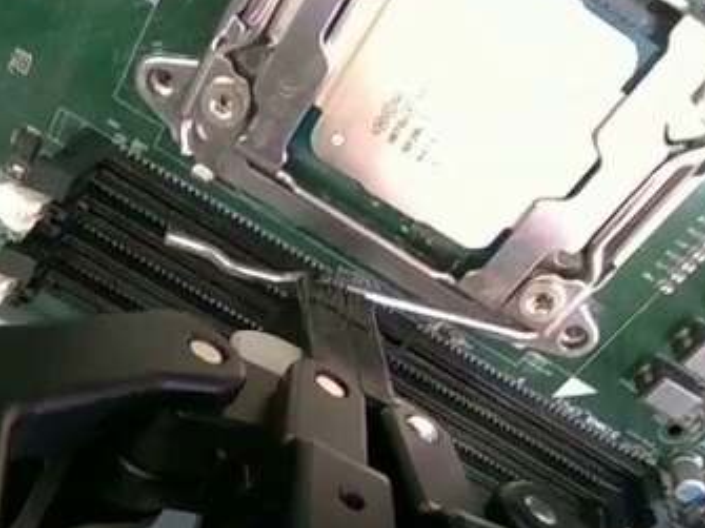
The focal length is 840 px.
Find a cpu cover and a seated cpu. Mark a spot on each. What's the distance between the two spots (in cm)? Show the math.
Cpu cover: pixel (285, 34), depth ≈ 13.8 cm
Seated cpu: pixel (495, 76), depth ≈ 13.5 cm
Offset in the image plane ≈ 3.5 cm
Depth offset = 13.8 − 13.5 = 0.3 cm
Distance = √(offset in the image plane² + depth offset²) = √(3.5² + 0.3²) = 3.5 cm
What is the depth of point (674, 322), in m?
0.161
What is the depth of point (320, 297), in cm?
15.3
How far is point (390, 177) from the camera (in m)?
0.147
